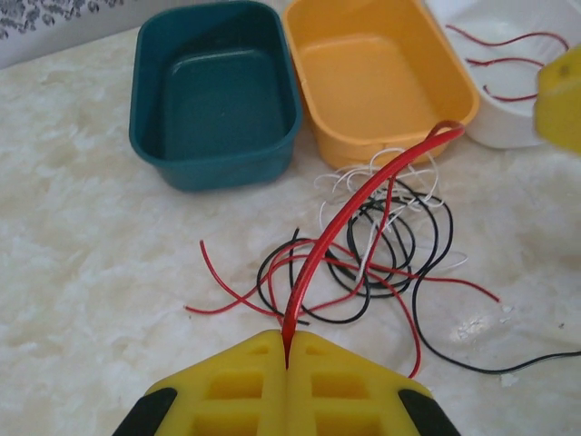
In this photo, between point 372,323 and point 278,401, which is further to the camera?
point 372,323

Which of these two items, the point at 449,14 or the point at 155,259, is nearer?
the point at 155,259

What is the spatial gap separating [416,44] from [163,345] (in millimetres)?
429

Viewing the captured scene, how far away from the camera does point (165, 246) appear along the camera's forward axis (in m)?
0.347

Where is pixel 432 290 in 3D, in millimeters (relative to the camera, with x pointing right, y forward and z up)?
(131, 316, -61)

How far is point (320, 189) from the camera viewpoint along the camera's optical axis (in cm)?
37.2

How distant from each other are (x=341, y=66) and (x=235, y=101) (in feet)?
0.474

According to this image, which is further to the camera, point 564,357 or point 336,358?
point 564,357

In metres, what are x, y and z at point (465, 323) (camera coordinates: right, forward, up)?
(0.153, 0.300, -0.087)

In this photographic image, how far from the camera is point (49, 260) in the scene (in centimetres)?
34.4

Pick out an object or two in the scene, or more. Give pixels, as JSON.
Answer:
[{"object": "red cable", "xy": [363, 186]}]

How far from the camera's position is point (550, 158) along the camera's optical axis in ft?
1.246

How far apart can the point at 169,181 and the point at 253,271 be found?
12.1 cm

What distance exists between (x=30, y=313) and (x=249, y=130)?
0.926 feet

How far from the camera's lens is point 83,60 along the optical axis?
0.489 meters

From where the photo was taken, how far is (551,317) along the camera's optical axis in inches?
11.79

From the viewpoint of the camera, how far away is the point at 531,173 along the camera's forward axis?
1.217ft

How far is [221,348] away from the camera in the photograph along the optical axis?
11.77 inches
